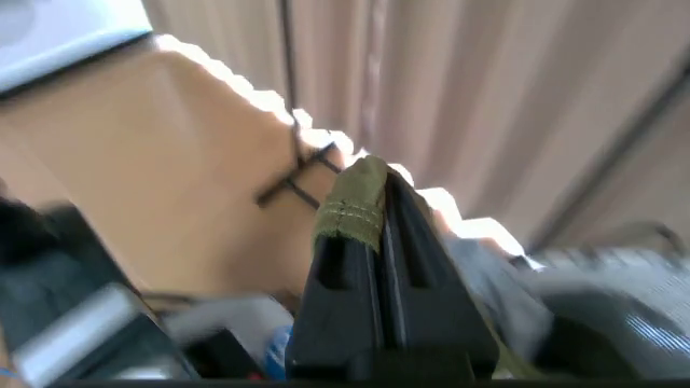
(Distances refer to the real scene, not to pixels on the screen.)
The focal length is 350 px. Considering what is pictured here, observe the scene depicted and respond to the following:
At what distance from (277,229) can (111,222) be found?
1.810ft

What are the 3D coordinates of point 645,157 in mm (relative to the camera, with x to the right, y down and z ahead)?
(617, -73, 724)

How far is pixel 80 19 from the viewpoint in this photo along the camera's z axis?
60.79 inches

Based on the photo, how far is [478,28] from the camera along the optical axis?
0.713m

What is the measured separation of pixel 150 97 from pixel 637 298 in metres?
1.719

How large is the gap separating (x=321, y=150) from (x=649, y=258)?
3.035 feet

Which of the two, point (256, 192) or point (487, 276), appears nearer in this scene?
point (487, 276)

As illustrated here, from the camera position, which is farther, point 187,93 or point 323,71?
point 187,93

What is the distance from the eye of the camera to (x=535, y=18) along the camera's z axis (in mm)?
662

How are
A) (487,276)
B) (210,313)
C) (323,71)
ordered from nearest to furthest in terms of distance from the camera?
(487,276)
(210,313)
(323,71)

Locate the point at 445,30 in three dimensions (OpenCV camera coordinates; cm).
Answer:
(21.9, -35.0, 76.1)

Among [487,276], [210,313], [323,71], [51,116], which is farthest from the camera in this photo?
[51,116]

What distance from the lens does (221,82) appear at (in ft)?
4.987

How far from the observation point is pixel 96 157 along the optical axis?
1309mm

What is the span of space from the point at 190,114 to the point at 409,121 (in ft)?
2.967

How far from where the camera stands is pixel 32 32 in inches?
57.21

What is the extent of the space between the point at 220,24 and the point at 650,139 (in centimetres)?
122.5

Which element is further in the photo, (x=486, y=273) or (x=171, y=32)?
(x=171, y=32)

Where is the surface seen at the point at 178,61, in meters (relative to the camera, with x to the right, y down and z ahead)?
(-0.757, -0.602, 1.617)

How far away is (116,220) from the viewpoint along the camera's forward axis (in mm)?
1151

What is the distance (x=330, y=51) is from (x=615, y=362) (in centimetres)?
98.3

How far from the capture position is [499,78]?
30.88 inches

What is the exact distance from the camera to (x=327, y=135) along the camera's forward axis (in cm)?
126.3
